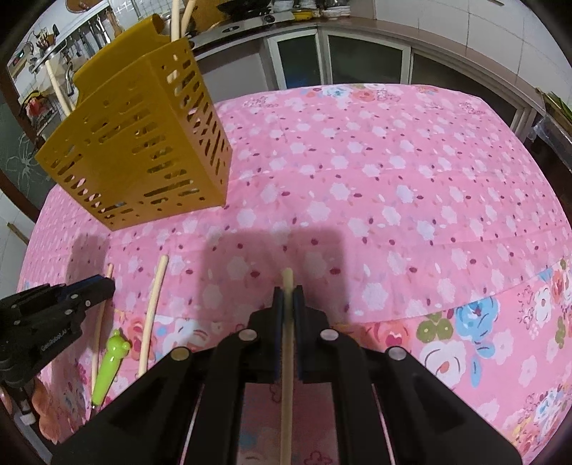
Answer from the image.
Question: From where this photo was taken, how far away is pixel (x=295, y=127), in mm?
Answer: 208mm

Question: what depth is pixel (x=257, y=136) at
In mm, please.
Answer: 209mm

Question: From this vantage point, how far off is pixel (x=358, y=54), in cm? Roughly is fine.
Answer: 74cm

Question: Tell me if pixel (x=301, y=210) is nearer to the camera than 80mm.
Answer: no

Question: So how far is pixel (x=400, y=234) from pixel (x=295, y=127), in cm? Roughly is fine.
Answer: 15cm

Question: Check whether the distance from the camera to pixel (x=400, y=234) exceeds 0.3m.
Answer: no

